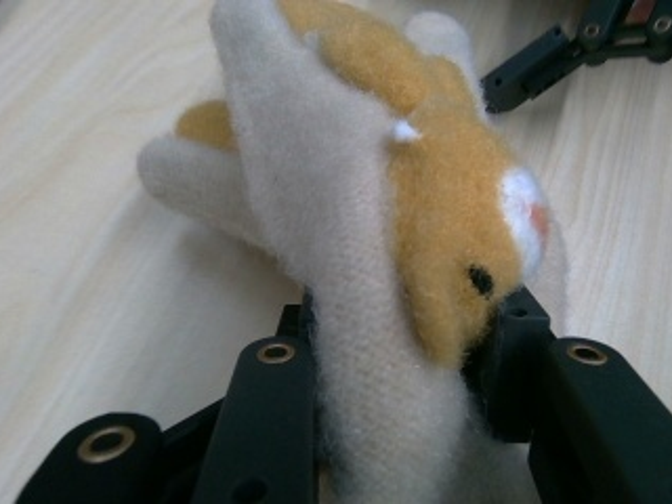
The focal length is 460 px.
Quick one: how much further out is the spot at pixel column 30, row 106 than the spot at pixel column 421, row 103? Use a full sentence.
The depth offset of the spot at pixel column 30, row 106 relative to the spot at pixel column 421, row 103 is 9.0 centimeters.
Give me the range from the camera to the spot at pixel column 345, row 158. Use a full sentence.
The spot at pixel column 345, row 158 lies at roughly 8.7 centimeters from the camera.
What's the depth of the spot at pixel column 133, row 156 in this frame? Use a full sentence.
The camera sees the spot at pixel column 133, row 156 at a depth of 17.7 centimeters.
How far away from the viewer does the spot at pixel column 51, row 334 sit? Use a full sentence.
Measured from the camera, the spot at pixel column 51, row 334 is 14.8 centimeters away.
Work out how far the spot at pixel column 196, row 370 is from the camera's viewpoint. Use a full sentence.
The distance from the camera to the spot at pixel column 196, row 370 is 14.7 centimeters.
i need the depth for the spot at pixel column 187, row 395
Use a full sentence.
The spot at pixel column 187, row 395 lies at roughly 14.4 centimeters from the camera.
